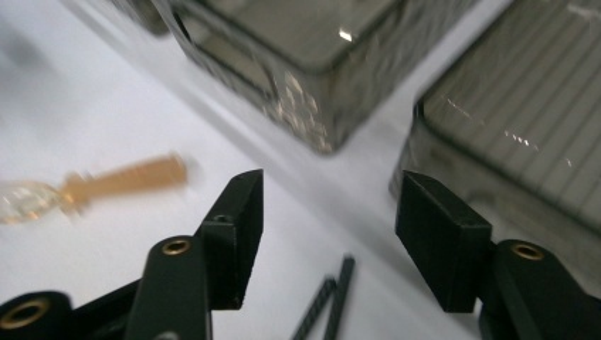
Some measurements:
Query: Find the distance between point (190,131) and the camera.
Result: Somewhere near 0.213 m.
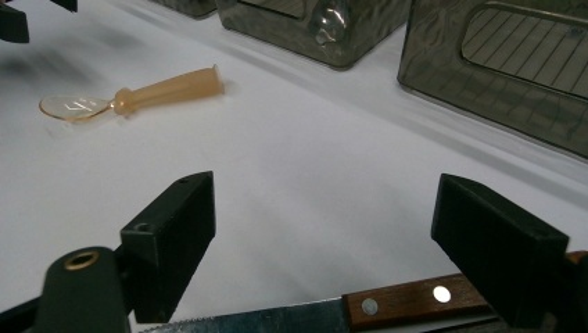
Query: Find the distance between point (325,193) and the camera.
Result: Somewhere near 0.159 m.
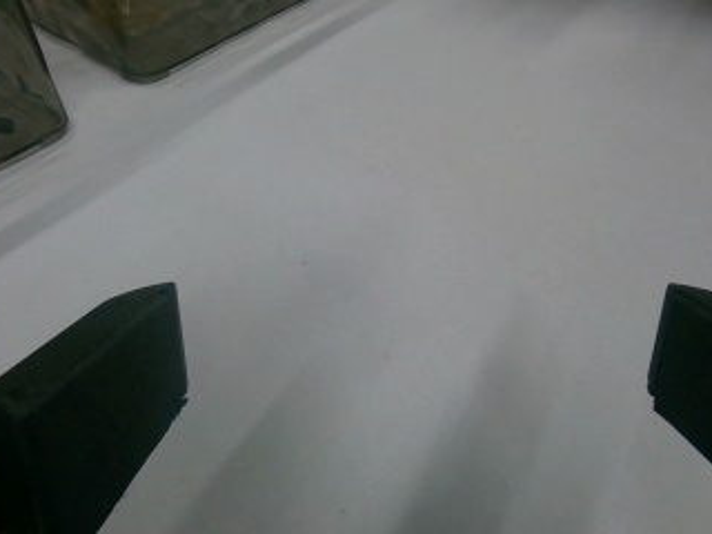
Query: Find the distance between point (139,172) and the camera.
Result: Somewhere near 0.169 m.
